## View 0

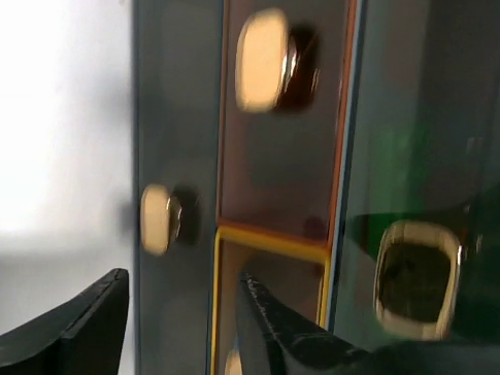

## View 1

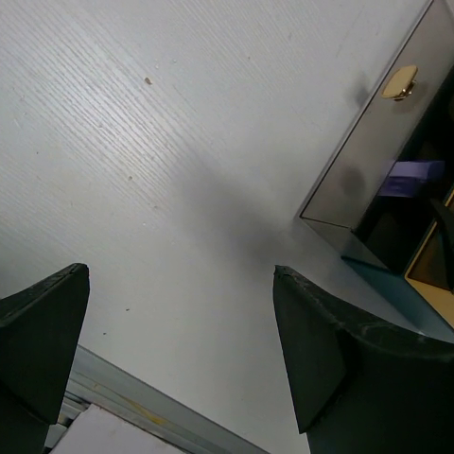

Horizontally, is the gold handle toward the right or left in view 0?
left

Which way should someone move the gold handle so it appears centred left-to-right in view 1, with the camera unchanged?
left

